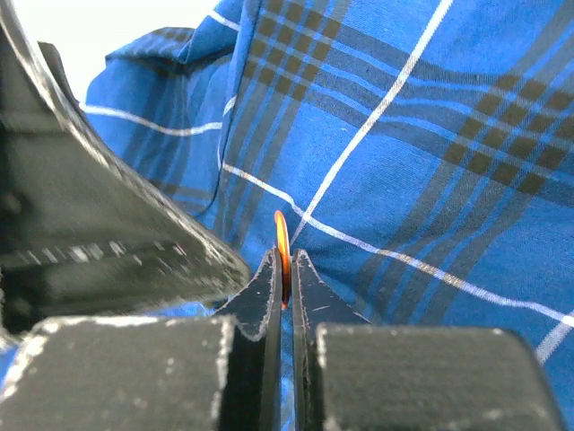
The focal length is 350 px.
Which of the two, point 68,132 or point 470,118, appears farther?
point 470,118

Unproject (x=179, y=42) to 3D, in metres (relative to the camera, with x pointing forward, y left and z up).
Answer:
(0.197, 0.064, 0.099)

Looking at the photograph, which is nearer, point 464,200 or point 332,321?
point 332,321

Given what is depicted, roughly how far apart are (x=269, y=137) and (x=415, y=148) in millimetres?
64

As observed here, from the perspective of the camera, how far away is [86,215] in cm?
10.9

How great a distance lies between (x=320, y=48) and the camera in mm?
150

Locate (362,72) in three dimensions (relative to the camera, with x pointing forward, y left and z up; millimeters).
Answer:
(146, -29, 60)

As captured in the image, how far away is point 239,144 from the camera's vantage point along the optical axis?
6.52 inches

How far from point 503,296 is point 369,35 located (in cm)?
11.1

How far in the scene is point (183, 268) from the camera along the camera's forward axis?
4.97 inches

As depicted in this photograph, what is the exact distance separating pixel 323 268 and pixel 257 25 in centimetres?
11.1

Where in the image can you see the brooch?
[282, 241]

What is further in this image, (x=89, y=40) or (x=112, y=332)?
(x=89, y=40)

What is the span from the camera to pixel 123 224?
0.114 meters

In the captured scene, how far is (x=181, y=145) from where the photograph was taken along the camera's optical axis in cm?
19.7

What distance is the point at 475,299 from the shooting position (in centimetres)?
11.9

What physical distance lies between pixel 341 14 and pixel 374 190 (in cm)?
7.5

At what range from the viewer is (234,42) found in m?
0.176
